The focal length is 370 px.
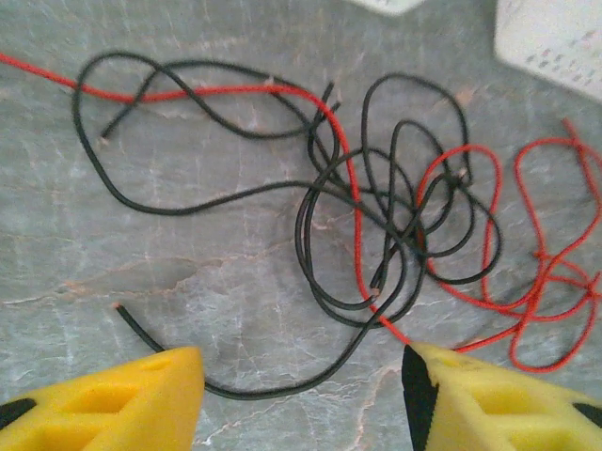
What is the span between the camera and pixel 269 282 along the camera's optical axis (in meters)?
0.200

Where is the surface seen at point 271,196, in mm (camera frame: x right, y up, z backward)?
(-14, 17, -208)

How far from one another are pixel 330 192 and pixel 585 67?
208mm

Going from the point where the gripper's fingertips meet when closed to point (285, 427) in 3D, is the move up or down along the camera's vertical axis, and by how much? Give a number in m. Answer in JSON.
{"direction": "down", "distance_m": 0.070}

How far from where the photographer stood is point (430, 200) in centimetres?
24.0

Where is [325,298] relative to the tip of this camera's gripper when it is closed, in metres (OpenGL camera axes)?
(0.014, -0.002, -0.097)

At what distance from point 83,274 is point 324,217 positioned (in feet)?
0.418

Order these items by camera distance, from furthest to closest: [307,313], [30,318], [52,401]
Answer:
[307,313] > [30,318] > [52,401]

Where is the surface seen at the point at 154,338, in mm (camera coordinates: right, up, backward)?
(-69, -55, -179)

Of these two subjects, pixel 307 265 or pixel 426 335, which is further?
pixel 426 335

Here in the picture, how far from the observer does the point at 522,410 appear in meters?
0.066

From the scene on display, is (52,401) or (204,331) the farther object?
(204,331)

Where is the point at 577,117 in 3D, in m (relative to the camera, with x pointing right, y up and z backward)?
(0.225, 0.087, -0.294)

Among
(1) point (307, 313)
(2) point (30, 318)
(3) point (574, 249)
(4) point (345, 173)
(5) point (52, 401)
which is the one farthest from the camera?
(3) point (574, 249)

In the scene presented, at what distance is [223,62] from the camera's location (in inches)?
8.27

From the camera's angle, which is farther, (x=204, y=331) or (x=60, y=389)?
(x=204, y=331)

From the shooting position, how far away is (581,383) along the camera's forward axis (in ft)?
0.831

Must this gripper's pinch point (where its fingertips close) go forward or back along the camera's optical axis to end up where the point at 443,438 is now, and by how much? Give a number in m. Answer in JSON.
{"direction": "back", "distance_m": 0.026}

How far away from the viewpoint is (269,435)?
188 millimetres

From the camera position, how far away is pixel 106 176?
0.181m

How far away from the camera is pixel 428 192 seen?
0.216 meters

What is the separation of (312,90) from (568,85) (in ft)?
0.692

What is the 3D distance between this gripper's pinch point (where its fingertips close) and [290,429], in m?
0.121

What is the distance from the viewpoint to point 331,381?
0.662 feet

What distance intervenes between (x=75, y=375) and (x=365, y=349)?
0.147 m

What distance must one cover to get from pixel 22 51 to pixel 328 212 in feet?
0.581

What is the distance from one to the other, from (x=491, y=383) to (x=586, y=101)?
1.089 ft
